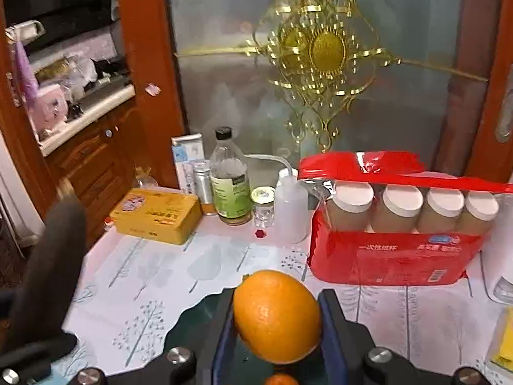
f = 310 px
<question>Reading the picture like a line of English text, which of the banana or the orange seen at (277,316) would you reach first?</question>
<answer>the banana</answer>
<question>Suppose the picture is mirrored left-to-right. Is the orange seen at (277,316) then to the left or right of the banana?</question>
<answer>left</answer>
